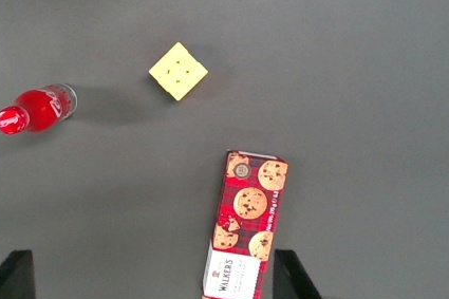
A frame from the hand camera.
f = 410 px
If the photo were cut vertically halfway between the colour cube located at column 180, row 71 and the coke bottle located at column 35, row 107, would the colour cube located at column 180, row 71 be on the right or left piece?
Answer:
right
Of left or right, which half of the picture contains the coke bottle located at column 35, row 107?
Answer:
left
